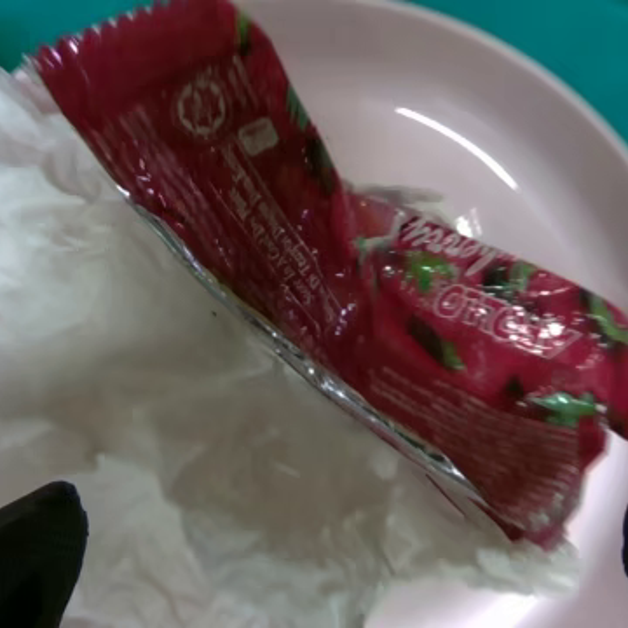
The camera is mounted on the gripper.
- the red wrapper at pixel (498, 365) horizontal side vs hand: Right.
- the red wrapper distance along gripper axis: 0.03 metres.
